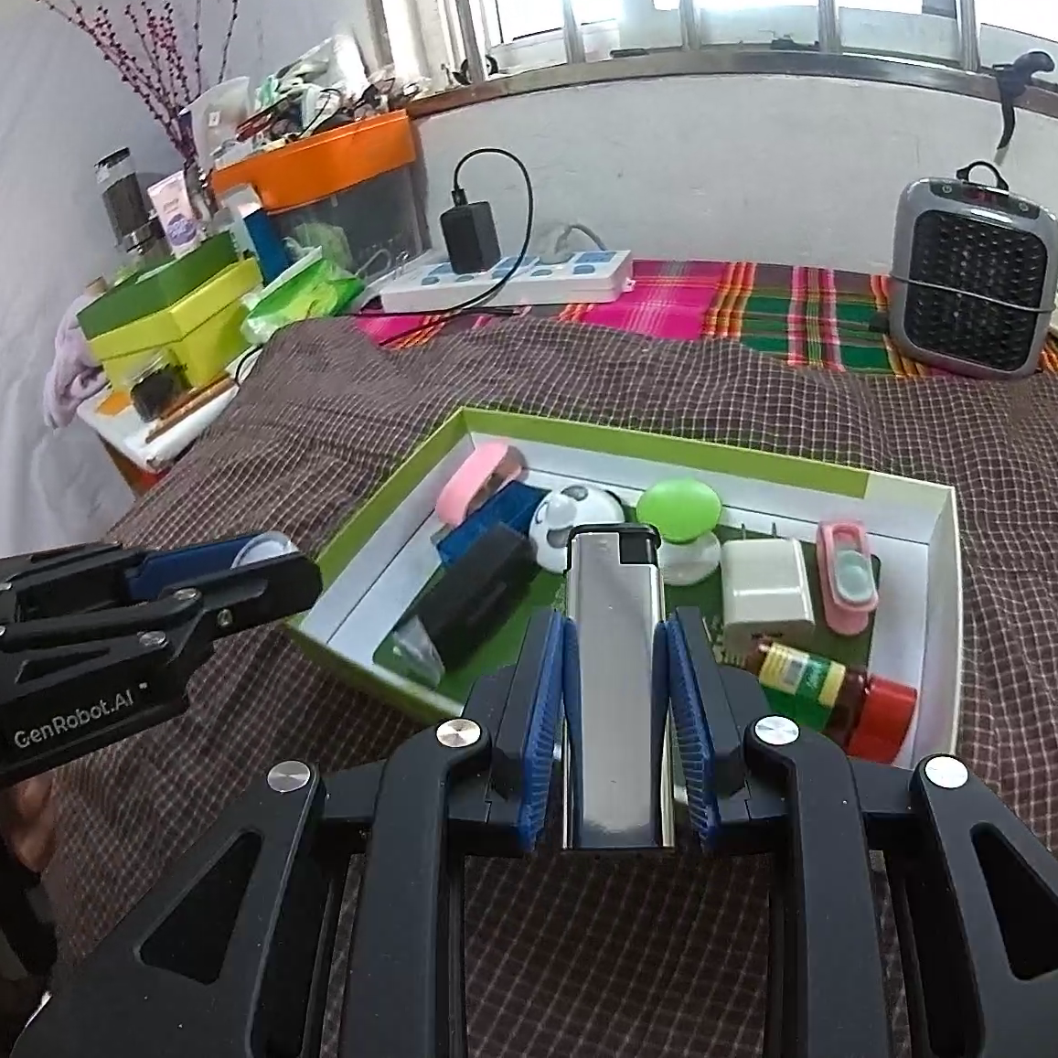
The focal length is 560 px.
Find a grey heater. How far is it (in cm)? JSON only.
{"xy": [976, 255], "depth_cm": 27.6}
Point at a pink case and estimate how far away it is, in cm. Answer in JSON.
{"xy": [493, 465], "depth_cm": 25.9}
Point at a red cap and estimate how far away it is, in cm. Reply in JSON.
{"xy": [889, 709], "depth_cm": 14.2}
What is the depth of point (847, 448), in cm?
26.5
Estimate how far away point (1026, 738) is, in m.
0.147
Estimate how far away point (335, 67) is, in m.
0.524
